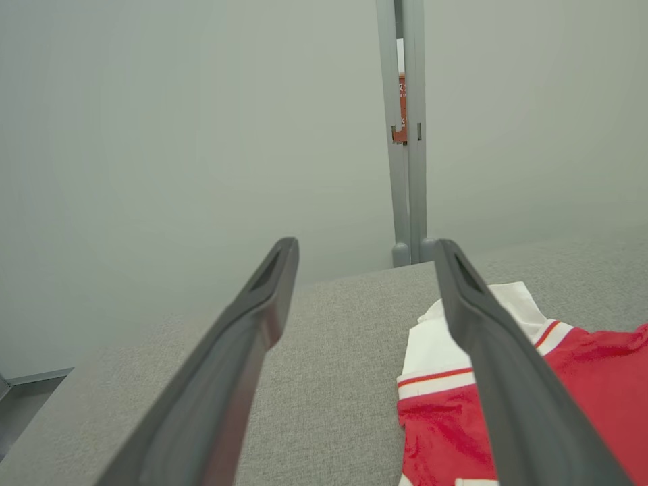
How far does pixel (545,99) sit from pixel (409,103)? Answer in cm. Number only.
29.0
What distance is pixel (409,103) from the camera at? Answer in cm. Number only.
61.2
I'd like to know how much farther pixel (408,320) is than pixel (424,396) from where the camera is. Answer in cm. Number only.
9.6
Between pixel (408,320) and pixel (424,396), how far is it? Answer in cm. Number only.
10.3
Tell me the distance from the camera to pixel (395,158). Answer in cm. Number only.
66.0
What's the as-the-crow-flies distance from pixel (129,71) to pixel (214,351)? Answer in cm. Number only.
65.3
As seen in the photo, which lies farther from the camera: pixel (214,351) or pixel (129,71)?
pixel (129,71)
